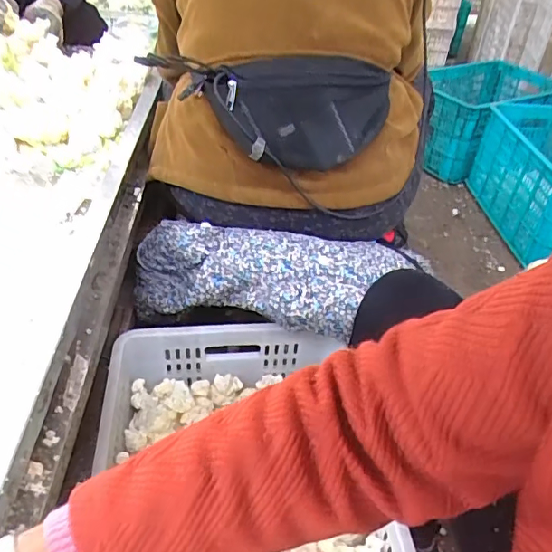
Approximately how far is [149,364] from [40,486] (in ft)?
1.212

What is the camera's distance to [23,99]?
42.93 inches

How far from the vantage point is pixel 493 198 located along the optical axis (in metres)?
1.607

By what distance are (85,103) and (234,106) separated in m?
0.524

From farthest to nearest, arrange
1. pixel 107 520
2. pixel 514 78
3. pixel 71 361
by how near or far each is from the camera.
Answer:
pixel 514 78 > pixel 71 361 > pixel 107 520

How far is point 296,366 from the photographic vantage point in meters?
0.874

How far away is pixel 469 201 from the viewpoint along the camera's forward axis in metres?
1.717

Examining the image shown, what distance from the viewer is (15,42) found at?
50.42 inches

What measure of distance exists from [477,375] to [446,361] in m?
0.016

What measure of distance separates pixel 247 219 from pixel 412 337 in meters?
0.549

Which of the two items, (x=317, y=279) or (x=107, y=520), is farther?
(x=317, y=279)

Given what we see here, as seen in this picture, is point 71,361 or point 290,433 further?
point 71,361

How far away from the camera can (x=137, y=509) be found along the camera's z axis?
259 millimetres

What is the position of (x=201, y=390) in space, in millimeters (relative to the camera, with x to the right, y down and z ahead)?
(-119, 182, 812)

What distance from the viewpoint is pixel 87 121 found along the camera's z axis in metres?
0.995

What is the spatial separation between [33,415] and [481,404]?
14.77 inches

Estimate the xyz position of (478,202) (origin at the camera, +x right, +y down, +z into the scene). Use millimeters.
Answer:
(683, -249, 1724)

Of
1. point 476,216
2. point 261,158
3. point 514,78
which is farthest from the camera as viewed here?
point 514,78

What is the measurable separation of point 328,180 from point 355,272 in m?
0.139

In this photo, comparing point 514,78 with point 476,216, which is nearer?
point 476,216

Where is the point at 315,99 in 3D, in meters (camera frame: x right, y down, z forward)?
(0.052, -0.232, 0.674)

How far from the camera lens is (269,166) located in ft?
2.348

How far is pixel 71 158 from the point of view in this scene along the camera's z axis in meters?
0.969
